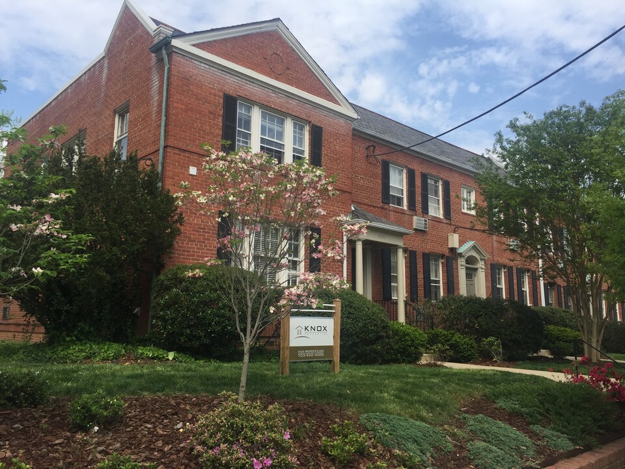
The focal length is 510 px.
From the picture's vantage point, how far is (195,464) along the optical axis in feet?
12.5

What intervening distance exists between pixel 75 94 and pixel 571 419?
15597 mm

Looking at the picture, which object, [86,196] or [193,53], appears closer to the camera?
[86,196]

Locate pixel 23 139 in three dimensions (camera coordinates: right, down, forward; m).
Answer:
(-2.92, -0.95, 5.12)

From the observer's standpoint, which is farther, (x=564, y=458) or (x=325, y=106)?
(x=325, y=106)

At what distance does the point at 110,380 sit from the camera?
5852 mm

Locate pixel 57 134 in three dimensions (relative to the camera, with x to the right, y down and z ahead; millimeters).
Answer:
(-2830, -1110, 5648)

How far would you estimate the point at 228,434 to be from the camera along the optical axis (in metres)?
3.97

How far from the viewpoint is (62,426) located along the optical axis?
13.6 feet

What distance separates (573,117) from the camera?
12.8 meters

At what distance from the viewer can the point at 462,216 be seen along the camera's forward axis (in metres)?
19.6

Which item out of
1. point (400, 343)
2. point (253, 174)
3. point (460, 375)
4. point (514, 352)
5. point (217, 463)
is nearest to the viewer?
point (217, 463)

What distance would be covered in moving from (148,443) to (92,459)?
451 millimetres

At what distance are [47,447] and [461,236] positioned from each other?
1723cm

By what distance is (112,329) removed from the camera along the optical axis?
9.54m

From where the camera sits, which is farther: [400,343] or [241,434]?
[400,343]

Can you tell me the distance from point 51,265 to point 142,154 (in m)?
7.17

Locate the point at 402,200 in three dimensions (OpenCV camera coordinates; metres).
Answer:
(3.08, -1.17, 17.38)

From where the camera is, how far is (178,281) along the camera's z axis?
30.3 ft

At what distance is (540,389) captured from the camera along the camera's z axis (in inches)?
278

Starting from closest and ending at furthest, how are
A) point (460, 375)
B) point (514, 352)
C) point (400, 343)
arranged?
point (460, 375) → point (400, 343) → point (514, 352)

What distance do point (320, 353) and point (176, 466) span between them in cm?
409

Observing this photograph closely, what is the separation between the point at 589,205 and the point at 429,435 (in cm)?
708
